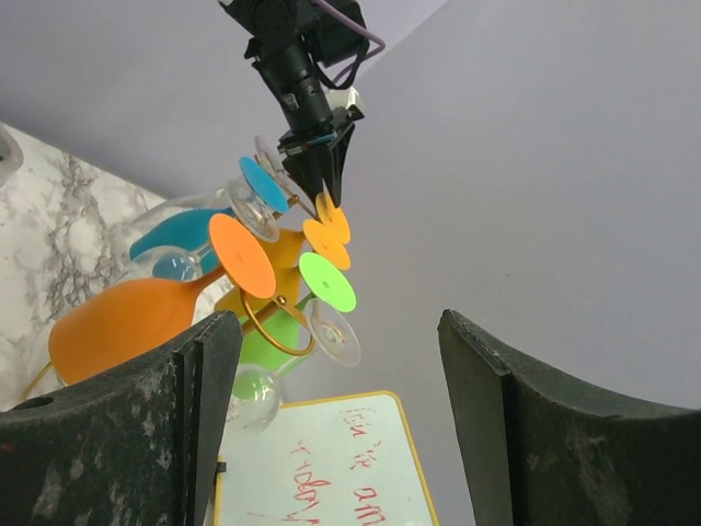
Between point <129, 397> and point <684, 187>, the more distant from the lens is point <684, 187>.
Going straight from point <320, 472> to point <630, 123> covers 0.691 m.
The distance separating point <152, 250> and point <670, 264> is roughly 0.654 m.
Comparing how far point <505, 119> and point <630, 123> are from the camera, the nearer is point <630, 123>.
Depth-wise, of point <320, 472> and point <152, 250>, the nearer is point <152, 250>.
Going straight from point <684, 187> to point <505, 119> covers 0.293 m.
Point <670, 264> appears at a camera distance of 0.582 m.
